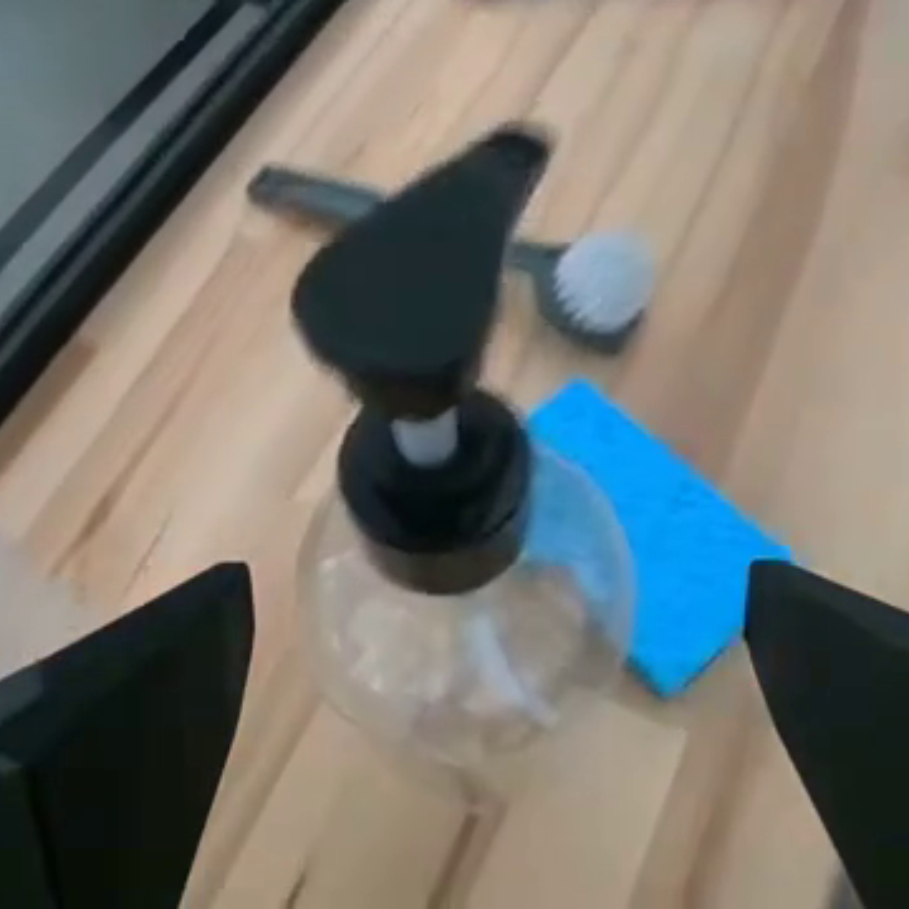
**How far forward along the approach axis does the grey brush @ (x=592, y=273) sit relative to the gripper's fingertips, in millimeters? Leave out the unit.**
216

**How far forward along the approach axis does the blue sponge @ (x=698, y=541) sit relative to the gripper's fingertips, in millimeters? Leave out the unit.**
151

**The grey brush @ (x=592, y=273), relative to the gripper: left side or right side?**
right

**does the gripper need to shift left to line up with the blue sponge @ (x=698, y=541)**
no

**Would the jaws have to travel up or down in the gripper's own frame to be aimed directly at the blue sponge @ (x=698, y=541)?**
down

